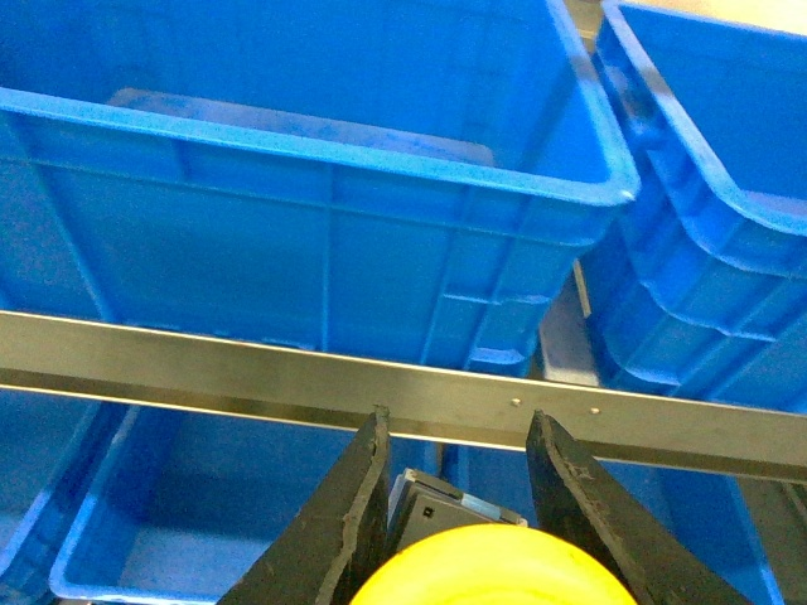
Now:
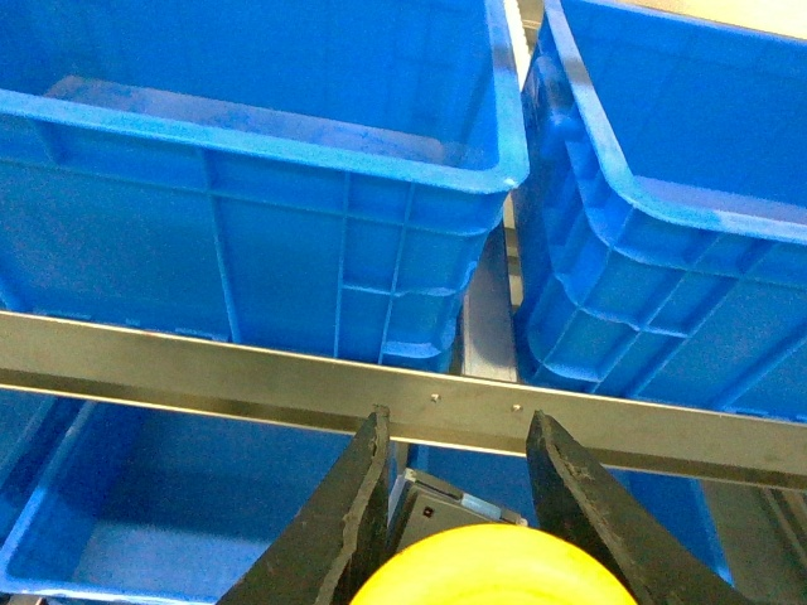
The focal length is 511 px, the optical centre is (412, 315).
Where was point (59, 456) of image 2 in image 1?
[107, 463]
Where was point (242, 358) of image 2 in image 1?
[331, 366]
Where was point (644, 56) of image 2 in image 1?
[697, 61]
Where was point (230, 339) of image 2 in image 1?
[318, 348]
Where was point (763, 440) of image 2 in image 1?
out of view
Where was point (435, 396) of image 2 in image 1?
[516, 401]
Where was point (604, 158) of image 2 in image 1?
[705, 168]
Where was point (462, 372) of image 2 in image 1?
[543, 377]
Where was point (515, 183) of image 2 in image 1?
[631, 195]
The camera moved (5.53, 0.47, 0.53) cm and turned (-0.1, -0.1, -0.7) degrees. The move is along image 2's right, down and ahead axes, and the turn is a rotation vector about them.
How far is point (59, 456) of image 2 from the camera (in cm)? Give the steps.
In image 1: (107, 463)
Lens distortion: small
Without the rotation = (107, 463) rotated by (0.1, 0.1, 0.7) degrees = (107, 458)
Parallax in x = 107 - 59 = 48 px
Pixels from centre = 107 - 412 = -305 px
Depth = (focal length * move right - pixels from centre * move ahead) / parallax = (511 * 5.53 - (-305) * 0.53) / 48 = (2825.83 - (-161.65)) / 48 = 2987.48 / 48 = 62.2 cm
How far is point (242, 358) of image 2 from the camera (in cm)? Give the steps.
In image 1: (331, 366)
Lens distortion: small
Without the rotation = (331, 366) rotated by (0.1, 0.1, 0.7) degrees = (331, 364)
Parallax in x = 331 - 242 = 89 px
Pixels from centre = 331 - 412 = -81 px
Depth = (focal length * move right - pixels from centre * move ahead) / parallax = (511 * 5.53 - (-81) * 0.53) / 89 = (2825.83 - (-42.93)) / 89 = 2868.76 / 89 = 32.2 cm
